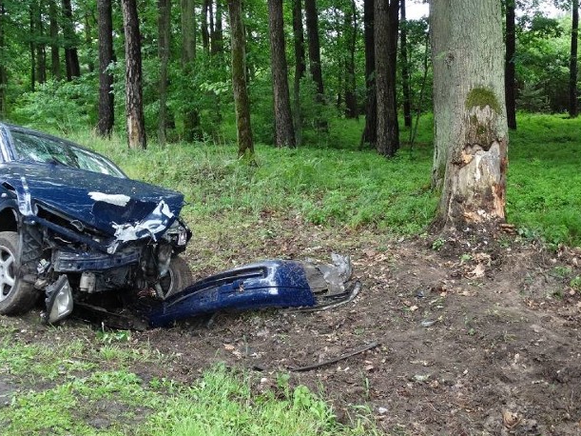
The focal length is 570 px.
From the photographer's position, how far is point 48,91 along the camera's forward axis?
63.2 feet

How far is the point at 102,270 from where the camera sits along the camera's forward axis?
526 centimetres

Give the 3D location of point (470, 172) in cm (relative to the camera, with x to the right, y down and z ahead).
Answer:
(220, -55, 685)

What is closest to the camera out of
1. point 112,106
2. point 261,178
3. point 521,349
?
point 521,349

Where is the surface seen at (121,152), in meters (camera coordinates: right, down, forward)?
(-4.00, -1.55, 13.73)

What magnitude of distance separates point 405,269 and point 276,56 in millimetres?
10195

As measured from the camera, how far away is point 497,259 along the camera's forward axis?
6347mm

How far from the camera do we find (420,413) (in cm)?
417

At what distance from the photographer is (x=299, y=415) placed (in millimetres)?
4051

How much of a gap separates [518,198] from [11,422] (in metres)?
7.37

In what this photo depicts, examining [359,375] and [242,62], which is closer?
[359,375]

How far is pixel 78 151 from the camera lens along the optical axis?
704 centimetres

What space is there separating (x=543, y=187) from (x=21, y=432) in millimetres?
8709

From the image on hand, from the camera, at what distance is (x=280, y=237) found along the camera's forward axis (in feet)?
28.5

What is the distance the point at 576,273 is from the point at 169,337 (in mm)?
4282

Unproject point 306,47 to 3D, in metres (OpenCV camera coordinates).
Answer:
(0.72, -7.58, 25.04)

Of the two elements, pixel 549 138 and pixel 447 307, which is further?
pixel 549 138

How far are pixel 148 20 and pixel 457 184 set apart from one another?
14.8 meters

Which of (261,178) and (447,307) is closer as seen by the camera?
(447,307)

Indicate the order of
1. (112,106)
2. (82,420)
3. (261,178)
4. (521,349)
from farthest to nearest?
(112,106) > (261,178) > (521,349) > (82,420)

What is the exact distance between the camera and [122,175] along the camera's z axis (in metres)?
6.99

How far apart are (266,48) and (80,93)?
8.90 meters

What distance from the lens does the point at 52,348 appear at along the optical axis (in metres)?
4.81
